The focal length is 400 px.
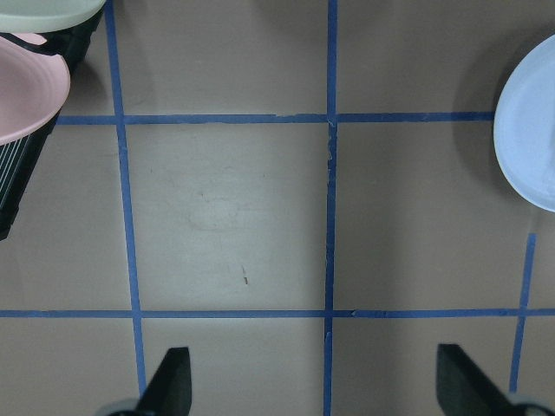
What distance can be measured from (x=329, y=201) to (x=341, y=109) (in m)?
0.105

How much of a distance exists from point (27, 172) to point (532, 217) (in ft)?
1.944

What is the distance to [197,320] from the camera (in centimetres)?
50.7

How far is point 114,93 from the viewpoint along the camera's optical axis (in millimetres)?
448

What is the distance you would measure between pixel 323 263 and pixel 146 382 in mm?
283

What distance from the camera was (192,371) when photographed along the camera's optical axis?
0.522 metres

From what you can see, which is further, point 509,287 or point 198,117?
point 509,287

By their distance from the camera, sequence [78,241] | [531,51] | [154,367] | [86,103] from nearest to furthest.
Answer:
[531,51] → [86,103] → [78,241] → [154,367]

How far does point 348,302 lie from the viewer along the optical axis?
0.499m

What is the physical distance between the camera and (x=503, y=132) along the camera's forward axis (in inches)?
17.51

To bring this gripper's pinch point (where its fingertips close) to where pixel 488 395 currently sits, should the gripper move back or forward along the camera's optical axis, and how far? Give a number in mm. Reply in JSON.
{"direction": "back", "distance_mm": 49}

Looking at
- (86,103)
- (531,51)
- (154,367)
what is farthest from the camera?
(154,367)

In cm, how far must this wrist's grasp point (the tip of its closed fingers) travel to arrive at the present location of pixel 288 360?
38.3

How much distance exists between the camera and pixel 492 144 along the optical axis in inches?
17.98

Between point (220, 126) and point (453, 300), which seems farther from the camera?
point (453, 300)

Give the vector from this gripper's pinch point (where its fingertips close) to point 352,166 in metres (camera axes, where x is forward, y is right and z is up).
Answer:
(0.303, 0.071, 0.107)

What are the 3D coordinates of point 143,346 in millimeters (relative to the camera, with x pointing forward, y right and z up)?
(515, -175, -175)

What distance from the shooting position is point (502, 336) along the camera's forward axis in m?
0.507

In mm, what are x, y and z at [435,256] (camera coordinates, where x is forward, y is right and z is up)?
(485, 188, -56)

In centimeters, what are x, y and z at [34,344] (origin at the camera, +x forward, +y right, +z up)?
(51.6, -31.6, -17.4)

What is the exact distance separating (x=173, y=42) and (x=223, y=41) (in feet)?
0.179

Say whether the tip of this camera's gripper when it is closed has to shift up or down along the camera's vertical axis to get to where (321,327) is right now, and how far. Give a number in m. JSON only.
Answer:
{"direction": "down", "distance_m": 0.091}

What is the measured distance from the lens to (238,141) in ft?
1.503

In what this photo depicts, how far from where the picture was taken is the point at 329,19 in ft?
1.406

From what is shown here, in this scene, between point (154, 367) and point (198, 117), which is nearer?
point (198, 117)

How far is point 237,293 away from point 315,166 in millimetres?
183
